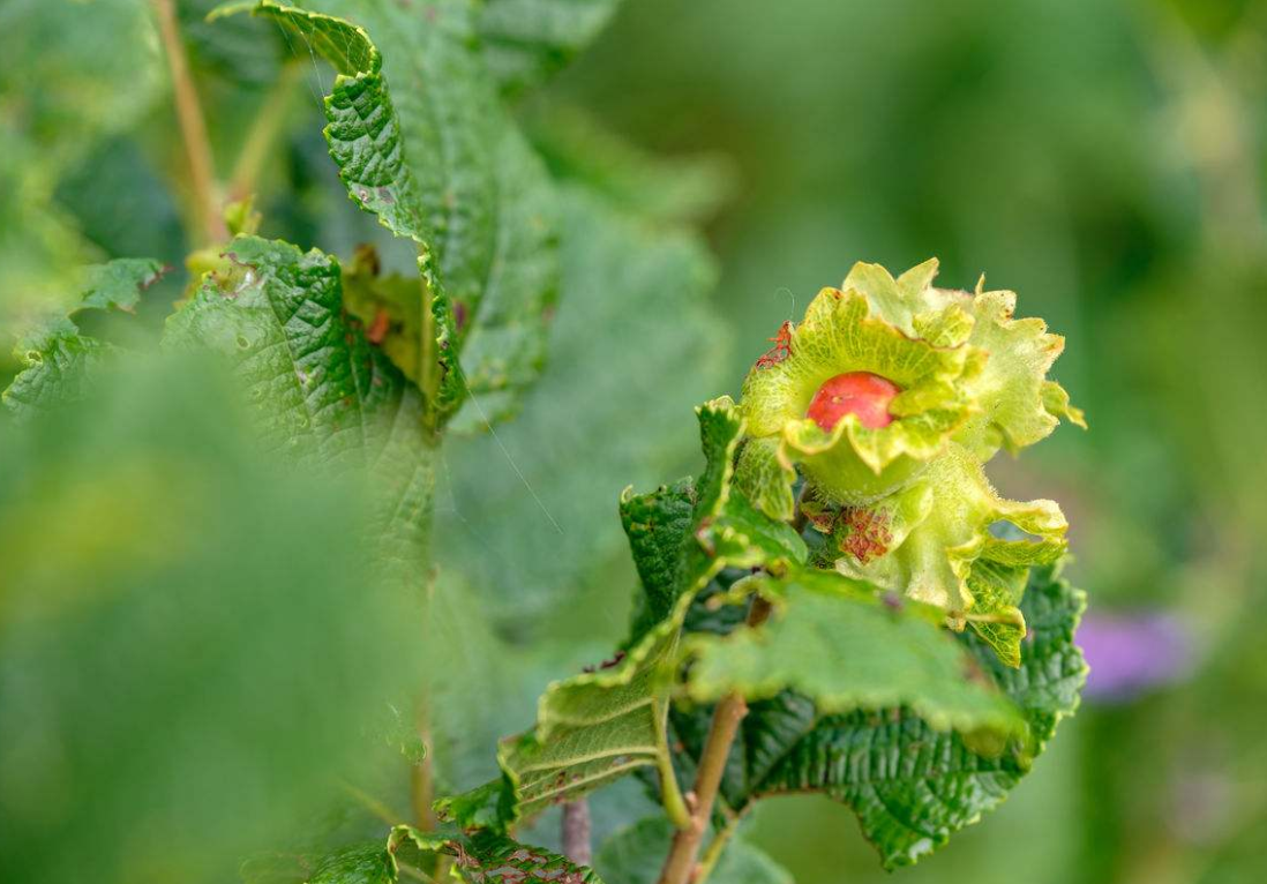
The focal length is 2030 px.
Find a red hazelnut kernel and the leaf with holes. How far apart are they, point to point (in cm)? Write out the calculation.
Red hazelnut kernel: pixel (854, 401), depth: about 25.1 cm
Leaf with holes: pixel (638, 675), depth: about 25.7 cm
Gap in the image plane: about 4.4 cm
Depth gap = 25.7 - 25.1 = 0.6 cm
Straight-line distance = sqrt(gap in the image plane^2 + depth gap^2) = sqrt(4.4^2 + 0.6^2) = 4.4 cm
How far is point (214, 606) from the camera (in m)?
0.191
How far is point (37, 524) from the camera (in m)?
0.192
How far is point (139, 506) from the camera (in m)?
0.191
